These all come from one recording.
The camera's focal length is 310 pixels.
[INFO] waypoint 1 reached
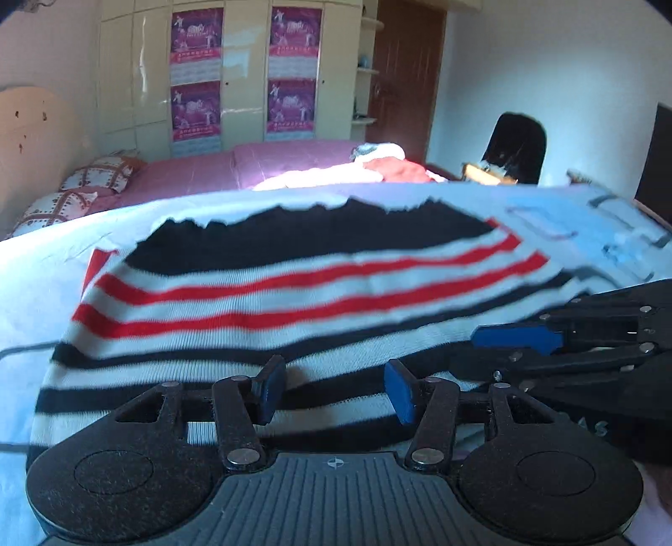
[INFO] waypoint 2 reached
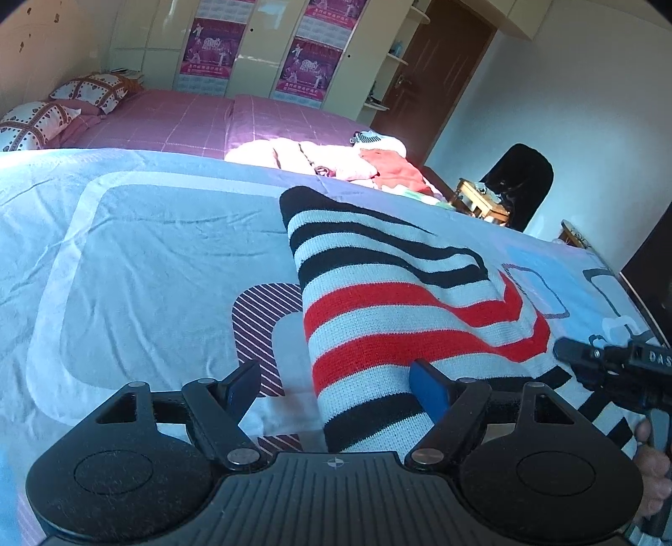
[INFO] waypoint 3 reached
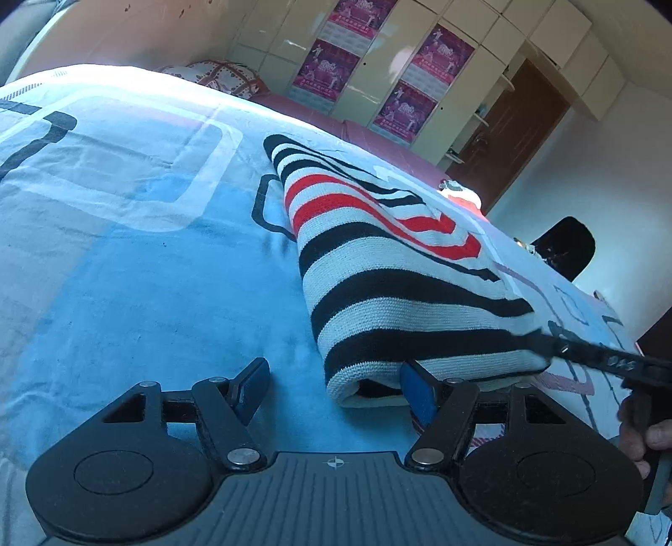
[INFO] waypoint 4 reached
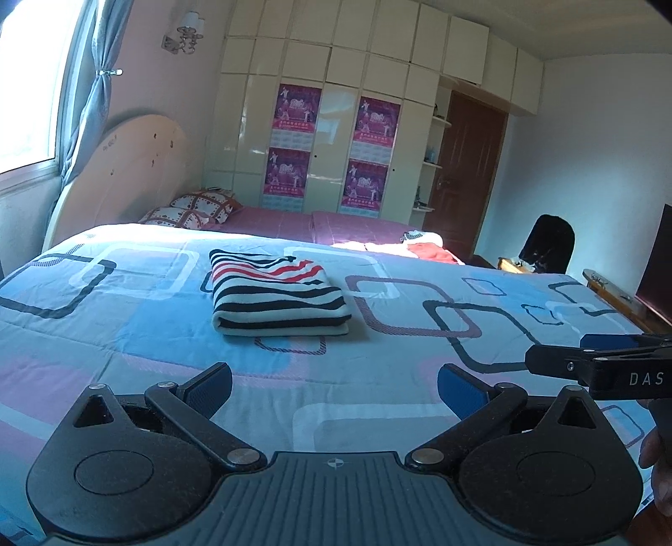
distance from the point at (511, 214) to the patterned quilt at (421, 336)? ~3.56 meters
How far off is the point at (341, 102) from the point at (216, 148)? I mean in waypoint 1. 1.11 meters or so.
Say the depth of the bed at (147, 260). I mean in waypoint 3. Approximately 0.17 meters.
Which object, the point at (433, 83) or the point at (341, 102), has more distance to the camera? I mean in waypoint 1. The point at (433, 83), it's more distant.
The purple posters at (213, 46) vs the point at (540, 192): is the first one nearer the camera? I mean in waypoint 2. yes
